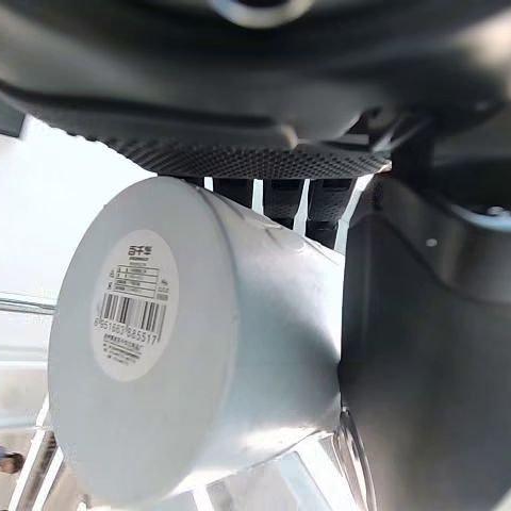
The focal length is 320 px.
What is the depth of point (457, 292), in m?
0.04
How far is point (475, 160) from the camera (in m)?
0.04
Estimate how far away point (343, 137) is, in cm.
5.4
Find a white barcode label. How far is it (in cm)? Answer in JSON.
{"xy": [136, 298], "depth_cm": 6.9}
